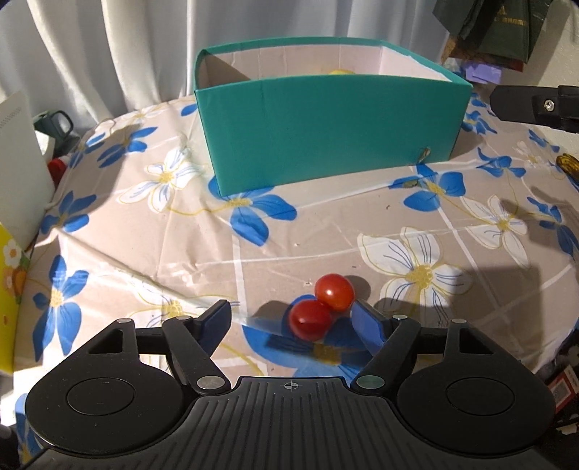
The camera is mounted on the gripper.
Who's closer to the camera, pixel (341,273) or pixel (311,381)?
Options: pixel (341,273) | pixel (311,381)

pixel (311,381)

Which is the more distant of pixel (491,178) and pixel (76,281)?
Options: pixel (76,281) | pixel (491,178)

pixel (491,178)

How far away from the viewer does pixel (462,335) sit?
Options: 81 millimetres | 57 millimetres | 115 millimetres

81 millimetres

